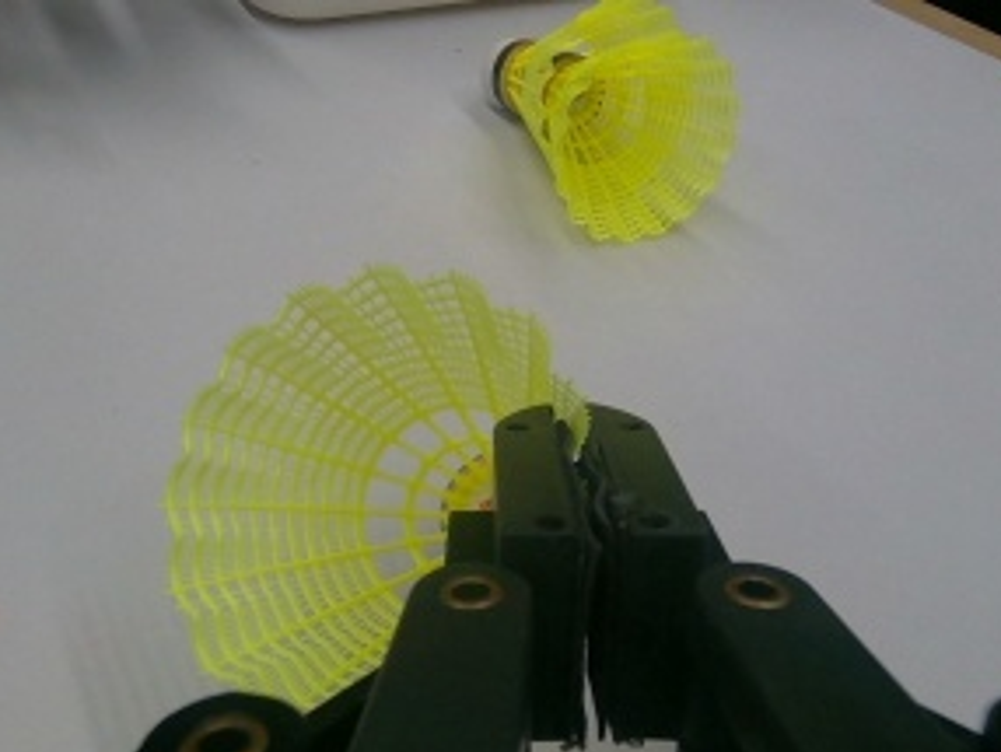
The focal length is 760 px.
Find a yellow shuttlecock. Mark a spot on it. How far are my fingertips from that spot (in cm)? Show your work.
Where the fingertips would meet: pixel (562, 463), depth ≈ 11.2 cm
Yellow shuttlecock: pixel (621, 89), depth ≈ 26.8 cm
Ahead = object depth - fingertip depth = 26.8 - 11.2 = 15.6 cm
Right of the fingertips ≈ 3.3 cm
Down from the fingertips ≈ -12.3 cm
Total distance = √(ahead² + right² + down²) = √(15.6² + 3.3² + (-12.3)²) = 20.1 cm
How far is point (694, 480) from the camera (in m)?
0.19
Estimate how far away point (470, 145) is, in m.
0.29
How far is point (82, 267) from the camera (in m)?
0.22
